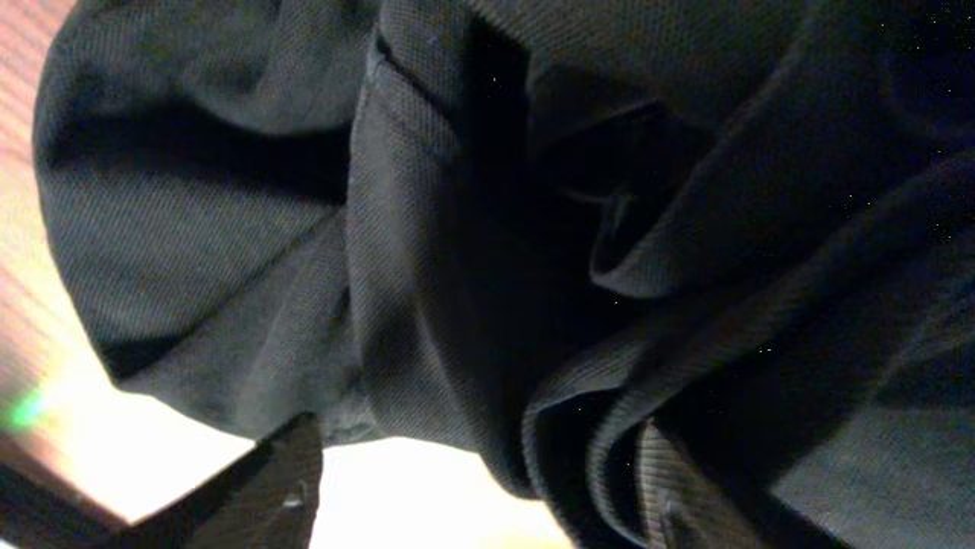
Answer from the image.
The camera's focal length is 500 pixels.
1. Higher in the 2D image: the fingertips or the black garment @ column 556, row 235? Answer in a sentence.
The black garment @ column 556, row 235 is higher in the 2D image.
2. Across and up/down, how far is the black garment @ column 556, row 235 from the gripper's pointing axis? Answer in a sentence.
The gripper should go 1.5 cm to the right and 3.5 cm up.
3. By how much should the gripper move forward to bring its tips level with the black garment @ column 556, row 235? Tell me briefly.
2.6 cm ahead.
